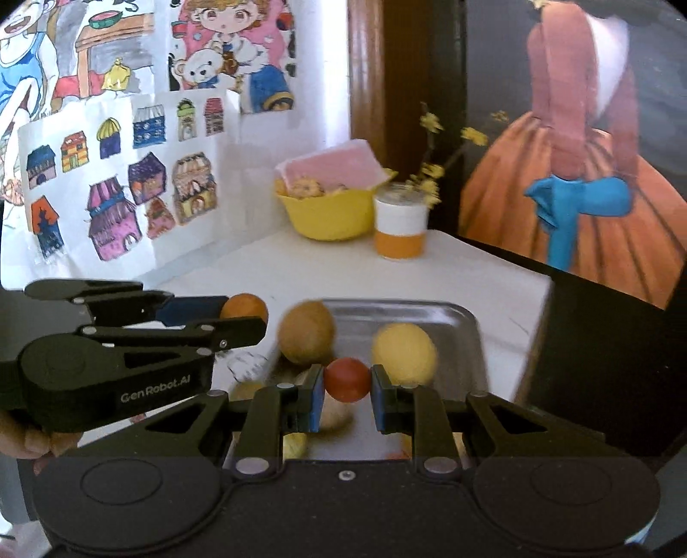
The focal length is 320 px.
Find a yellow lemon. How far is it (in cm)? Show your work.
Position in the image: (403, 353)
Endpoints: (372, 355), (437, 355)
Apparent size = 437 - 372 = 65 px
Actual size ≈ 5.5 cm
Depth = focal length · actual size / apparent size = 320 · 5.5 / 65 = 27.1 cm
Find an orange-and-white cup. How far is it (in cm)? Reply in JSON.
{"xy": [399, 228], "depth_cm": 46.2}
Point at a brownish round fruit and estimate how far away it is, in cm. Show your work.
Position in the image: (306, 331)
Endpoints: (277, 335), (335, 335)
Apparent size = 335 - 277 = 58 px
Actual size ≈ 5.6 cm
Depth = focal length · actual size / apparent size = 320 · 5.6 / 58 = 30.9 cm
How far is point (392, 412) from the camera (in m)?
0.097
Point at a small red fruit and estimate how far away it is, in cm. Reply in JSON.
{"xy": [346, 379], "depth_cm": 13.0}
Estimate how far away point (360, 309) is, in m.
0.374
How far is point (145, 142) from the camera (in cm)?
34.6
